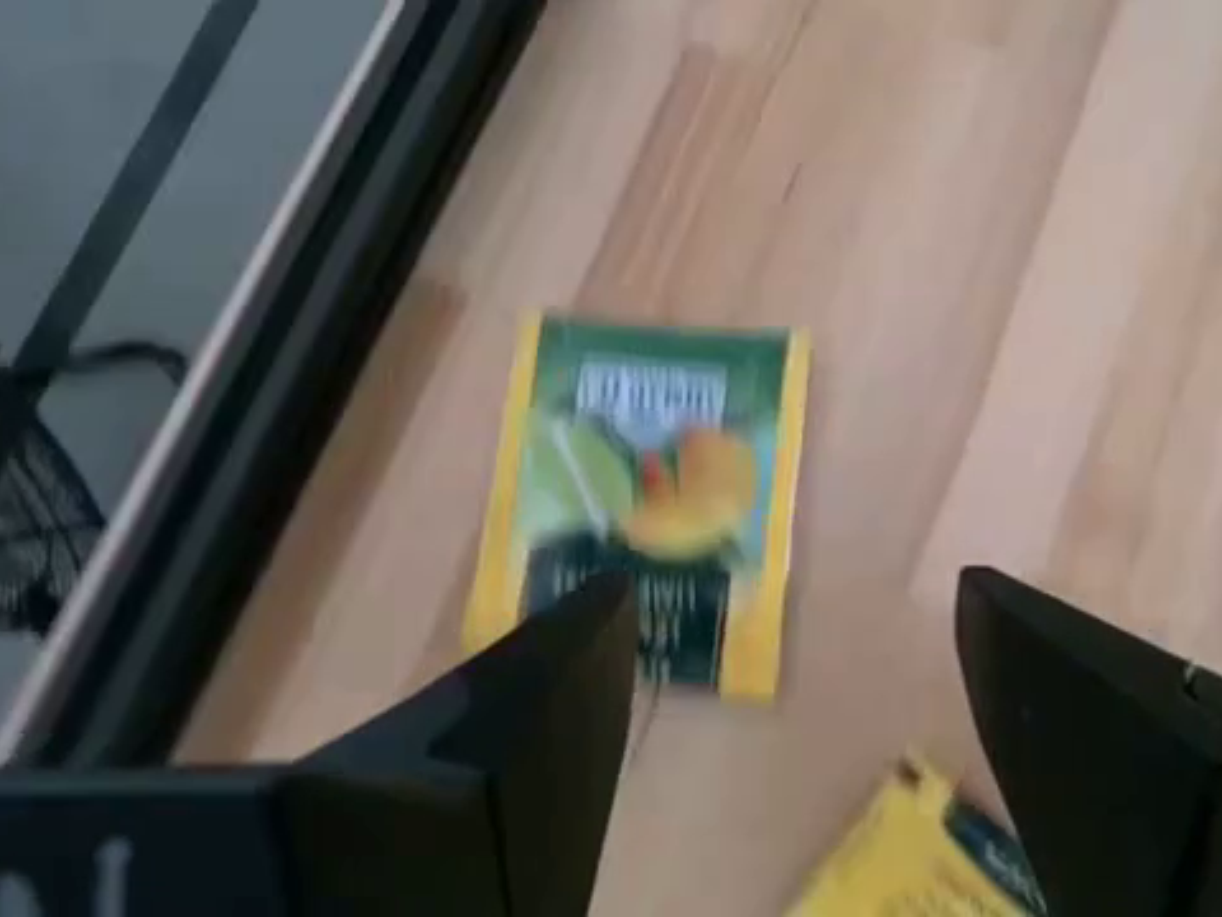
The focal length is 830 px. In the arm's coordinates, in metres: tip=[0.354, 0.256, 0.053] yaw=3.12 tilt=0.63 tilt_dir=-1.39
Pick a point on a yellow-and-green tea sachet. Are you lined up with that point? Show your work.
Yellow-and-green tea sachet: at (645, 505)
Where the gripper would land, going straight down: (824, 637)
Offset right in the image ≈ -0.036 m
Offset up in the image ≈ 0.027 m
Image right, in the arm's axes = (cos(yaw), sin(yaw)) = (cos(3.12), sin(3.12)) = (-1.000, 0.022)
Image up, in the arm's axes = (-sin(yaw), cos(yaw)) = (-0.022, -1.000)
Move = offset right * image right + offset up * image up = -0.036 * (-1.000, 0.022) + 0.027 * (-0.022, -1.000) = (0.035, -0.028) m
Goal = tip + move = (0.354, 0.256) + (0.035, -0.028) = (0.389, 0.228) m
Distance to move = sqrt(0.035^2 + (-0.028)^2) = 0.045 m
Lined up (within 0.02 m)? 0.045 >= 0.02, so no
